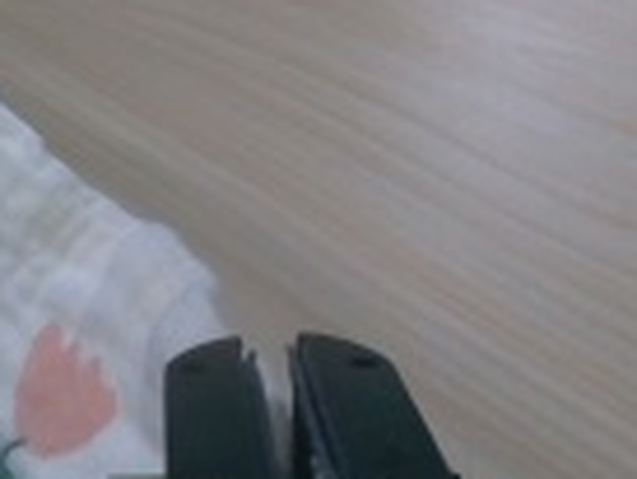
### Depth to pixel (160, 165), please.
Around 33.2 centimetres.

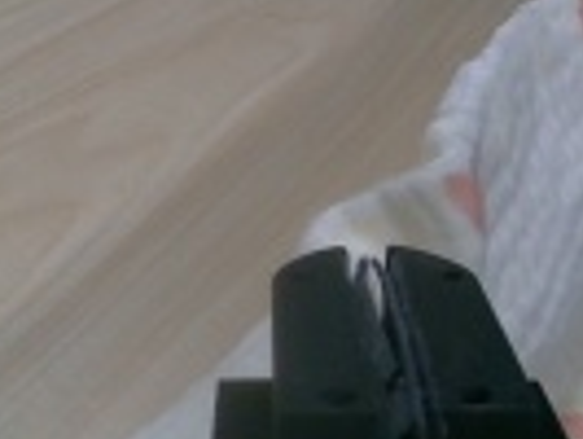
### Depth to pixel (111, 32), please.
Around 31.8 centimetres.

